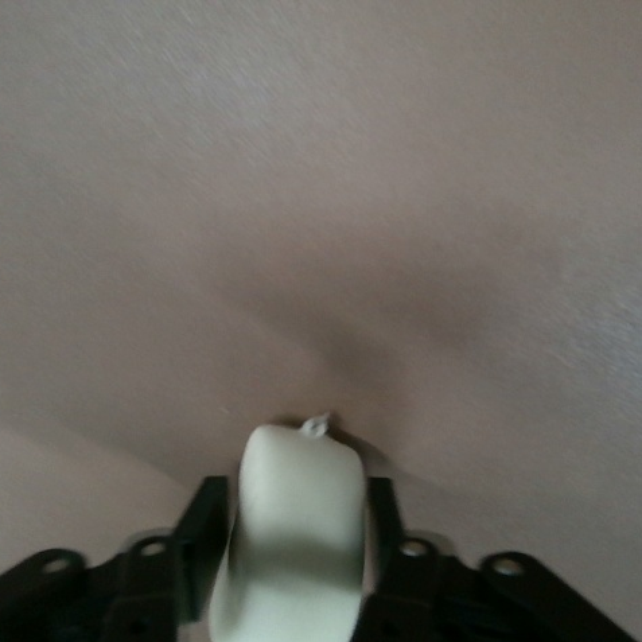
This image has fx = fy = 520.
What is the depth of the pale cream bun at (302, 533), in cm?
13.6
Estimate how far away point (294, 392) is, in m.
0.154
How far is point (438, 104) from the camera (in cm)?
13.0
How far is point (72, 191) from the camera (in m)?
0.145
